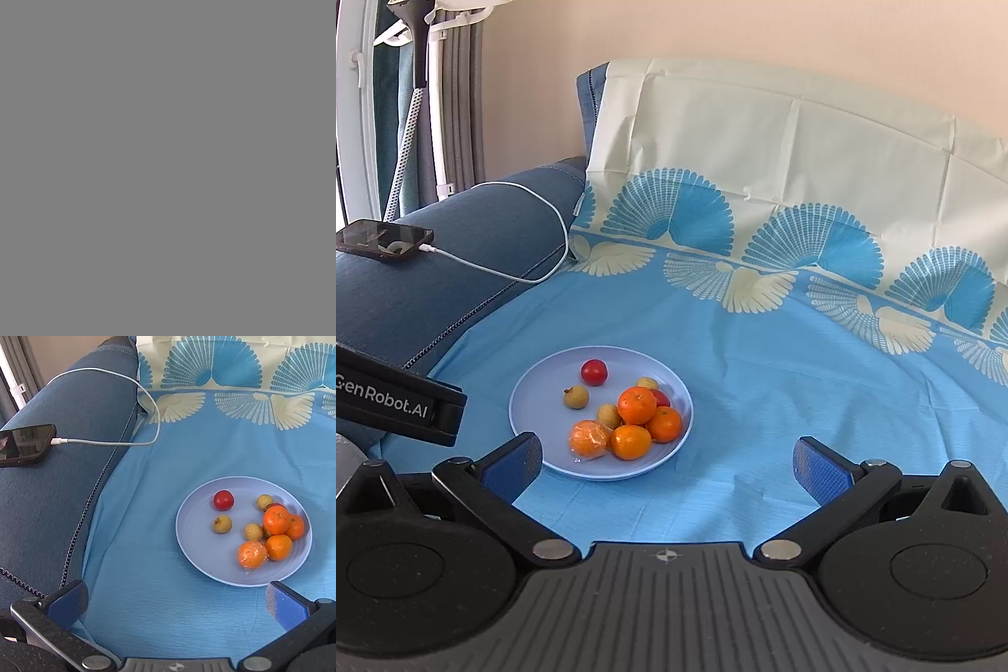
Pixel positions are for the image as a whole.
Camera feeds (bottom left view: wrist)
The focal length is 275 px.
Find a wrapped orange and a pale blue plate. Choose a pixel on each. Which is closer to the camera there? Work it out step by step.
Wrapped orange: at (252, 554), depth ≈ 33.0 cm
Pale blue plate: at (197, 536), depth ≈ 38.9 cm
Comparison: 33.0 < 38.9
Closer to the camera: wrapped orange
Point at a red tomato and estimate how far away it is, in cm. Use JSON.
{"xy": [223, 499], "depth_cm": 41.0}
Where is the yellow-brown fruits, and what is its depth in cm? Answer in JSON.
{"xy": [222, 524], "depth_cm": 38.0}
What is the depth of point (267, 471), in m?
0.474
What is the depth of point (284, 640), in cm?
7.0
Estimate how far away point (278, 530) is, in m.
0.345
